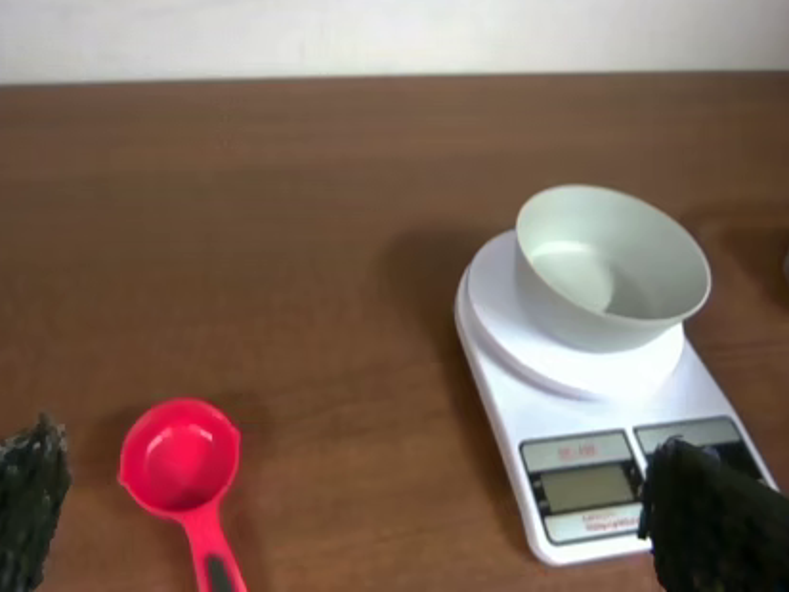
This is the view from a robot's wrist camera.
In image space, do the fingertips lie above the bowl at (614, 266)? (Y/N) N
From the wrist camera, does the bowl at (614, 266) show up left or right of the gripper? right
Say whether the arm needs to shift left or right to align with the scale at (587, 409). right
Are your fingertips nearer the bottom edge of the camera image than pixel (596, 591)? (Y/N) N
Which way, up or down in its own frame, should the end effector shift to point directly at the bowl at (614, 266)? down
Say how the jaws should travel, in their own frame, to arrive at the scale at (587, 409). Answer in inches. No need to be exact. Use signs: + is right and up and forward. [5, -7, 9]
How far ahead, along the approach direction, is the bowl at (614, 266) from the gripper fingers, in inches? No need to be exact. 12
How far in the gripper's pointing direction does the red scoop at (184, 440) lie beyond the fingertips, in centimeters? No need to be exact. 18
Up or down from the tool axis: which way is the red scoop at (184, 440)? down
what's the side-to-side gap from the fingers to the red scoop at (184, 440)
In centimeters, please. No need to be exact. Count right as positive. -10
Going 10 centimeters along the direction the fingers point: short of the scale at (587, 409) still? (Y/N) Y
